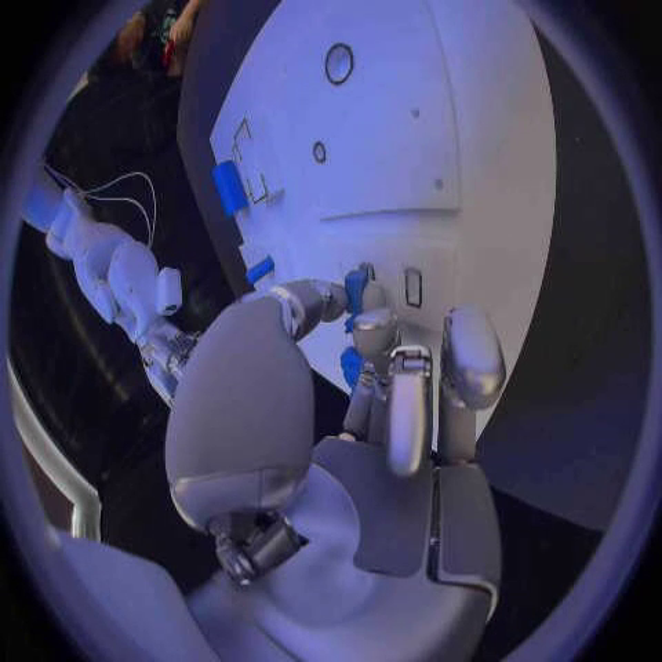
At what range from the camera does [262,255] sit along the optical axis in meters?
0.25

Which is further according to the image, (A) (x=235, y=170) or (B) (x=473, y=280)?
(A) (x=235, y=170)

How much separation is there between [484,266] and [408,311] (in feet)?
0.19

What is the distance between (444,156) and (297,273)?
0.575 ft

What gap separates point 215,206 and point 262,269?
0.24 metres

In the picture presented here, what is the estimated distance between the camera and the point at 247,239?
0.885 feet

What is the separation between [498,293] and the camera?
85mm

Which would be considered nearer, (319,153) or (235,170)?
(319,153)

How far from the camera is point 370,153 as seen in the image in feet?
0.30

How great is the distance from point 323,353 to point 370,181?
0.709ft

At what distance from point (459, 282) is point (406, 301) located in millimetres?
40

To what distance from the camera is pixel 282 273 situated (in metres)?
0.24

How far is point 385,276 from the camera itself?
0.13m

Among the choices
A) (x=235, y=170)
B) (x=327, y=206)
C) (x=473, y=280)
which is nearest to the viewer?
(x=473, y=280)

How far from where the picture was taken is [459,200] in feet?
0.25

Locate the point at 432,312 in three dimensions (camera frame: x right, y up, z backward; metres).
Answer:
(0.067, 0.010, -0.119)

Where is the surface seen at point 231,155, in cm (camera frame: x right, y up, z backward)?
(-14.0, 18.8, -18.3)

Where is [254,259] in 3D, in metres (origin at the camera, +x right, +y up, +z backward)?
(-0.132, 0.093, -0.279)

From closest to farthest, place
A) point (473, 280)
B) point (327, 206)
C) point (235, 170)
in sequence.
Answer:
1. point (473, 280)
2. point (327, 206)
3. point (235, 170)

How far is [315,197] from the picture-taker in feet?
0.45

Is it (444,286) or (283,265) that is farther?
(283,265)

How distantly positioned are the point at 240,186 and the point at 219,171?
33 mm

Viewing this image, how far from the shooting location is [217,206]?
31.1cm
